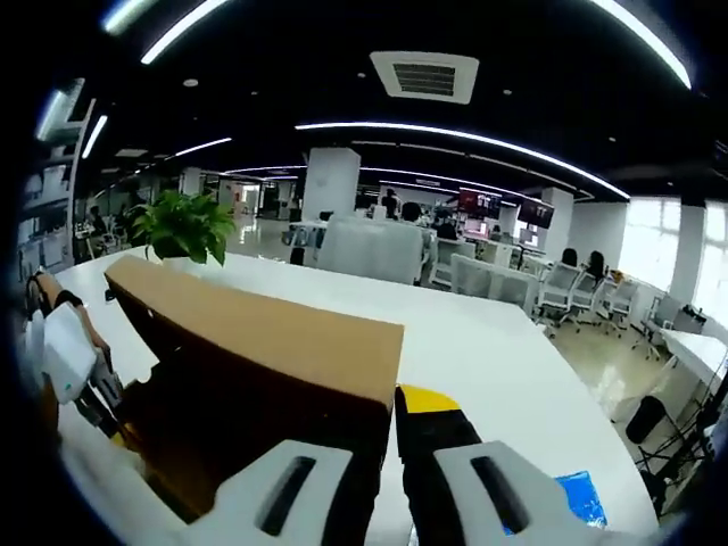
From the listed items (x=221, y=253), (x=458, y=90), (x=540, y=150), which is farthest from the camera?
(x=540, y=150)

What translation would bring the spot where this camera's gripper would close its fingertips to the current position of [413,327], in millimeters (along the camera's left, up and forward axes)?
(-78, -79, 505)

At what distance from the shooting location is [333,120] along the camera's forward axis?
3461mm

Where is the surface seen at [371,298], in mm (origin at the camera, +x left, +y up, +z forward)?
(29, -70, 786)

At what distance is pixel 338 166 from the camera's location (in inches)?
194.95

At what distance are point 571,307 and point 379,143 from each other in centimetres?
480.5

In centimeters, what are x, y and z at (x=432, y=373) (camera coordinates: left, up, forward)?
(-10.4, -19.2, 44.2)

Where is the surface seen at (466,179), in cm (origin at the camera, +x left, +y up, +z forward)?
(-199.9, 226.8, 496.9)

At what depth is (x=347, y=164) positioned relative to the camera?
496.5 centimetres

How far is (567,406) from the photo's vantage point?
32.0 centimetres

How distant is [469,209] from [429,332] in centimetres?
314.1

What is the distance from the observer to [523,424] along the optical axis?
296 millimetres

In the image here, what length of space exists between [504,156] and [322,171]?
13.084 feet

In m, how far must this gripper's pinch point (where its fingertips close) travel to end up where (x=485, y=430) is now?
0.293

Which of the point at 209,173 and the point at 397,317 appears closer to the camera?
the point at 397,317

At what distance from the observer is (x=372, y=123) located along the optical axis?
3446 mm

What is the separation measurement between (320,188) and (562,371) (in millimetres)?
5421

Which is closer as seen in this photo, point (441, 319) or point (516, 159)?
point (441, 319)

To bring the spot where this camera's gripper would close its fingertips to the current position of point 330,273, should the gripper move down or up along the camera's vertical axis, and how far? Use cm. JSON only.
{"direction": "up", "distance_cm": 7.1}

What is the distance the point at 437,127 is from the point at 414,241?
330.6 centimetres

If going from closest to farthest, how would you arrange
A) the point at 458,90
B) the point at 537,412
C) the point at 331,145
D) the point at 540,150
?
the point at 537,412
the point at 458,90
the point at 540,150
the point at 331,145

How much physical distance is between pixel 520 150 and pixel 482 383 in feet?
14.285

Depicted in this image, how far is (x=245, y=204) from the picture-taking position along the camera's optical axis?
15.506 ft

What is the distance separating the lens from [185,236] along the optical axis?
50.3 cm

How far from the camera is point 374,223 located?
1131 millimetres

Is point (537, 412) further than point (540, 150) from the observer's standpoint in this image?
No

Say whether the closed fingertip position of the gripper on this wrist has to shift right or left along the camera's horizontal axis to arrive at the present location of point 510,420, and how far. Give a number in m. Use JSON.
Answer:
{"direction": "right", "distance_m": 0.209}
